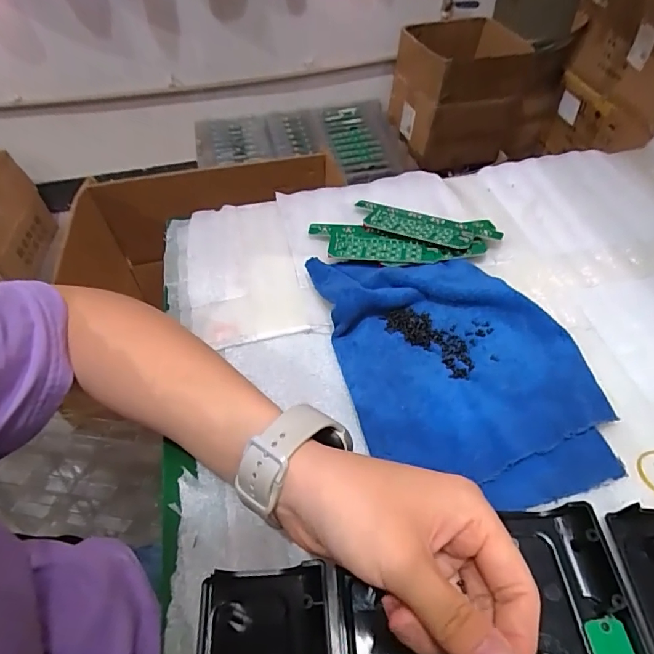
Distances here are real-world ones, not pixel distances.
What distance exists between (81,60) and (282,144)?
0.612 meters

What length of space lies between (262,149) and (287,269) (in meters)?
1.283

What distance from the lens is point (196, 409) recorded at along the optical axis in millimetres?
255

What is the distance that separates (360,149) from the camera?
1.563 meters

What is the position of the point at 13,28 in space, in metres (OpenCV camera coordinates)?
(-0.837, -0.797, 1.248)

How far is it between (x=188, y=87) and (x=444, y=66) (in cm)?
79.1

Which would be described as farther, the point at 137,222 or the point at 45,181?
the point at 45,181

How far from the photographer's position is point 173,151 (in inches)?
61.55

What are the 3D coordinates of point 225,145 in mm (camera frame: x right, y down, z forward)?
(-339, -605, 1556)

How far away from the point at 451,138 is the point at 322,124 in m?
0.436

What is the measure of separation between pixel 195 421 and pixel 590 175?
47.6cm

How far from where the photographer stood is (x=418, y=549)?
0.614 ft

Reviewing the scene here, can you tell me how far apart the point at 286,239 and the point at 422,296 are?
0.137 meters

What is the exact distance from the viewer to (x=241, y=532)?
0.874ft

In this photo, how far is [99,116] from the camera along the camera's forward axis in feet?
4.738

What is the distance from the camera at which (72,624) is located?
0.322m

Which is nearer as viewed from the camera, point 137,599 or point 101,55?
point 137,599

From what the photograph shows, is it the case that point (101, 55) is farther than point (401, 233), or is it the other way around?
point (101, 55)

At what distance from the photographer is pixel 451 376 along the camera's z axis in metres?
0.329

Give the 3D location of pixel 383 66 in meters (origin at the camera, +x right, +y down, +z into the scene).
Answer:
(0.189, -0.867, 1.556)

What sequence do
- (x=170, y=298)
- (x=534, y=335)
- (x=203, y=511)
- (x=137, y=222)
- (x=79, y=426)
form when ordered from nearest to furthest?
(x=203, y=511) → (x=534, y=335) → (x=170, y=298) → (x=79, y=426) → (x=137, y=222)

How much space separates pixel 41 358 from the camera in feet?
0.961

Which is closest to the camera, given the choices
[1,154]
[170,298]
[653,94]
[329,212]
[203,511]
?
[203,511]
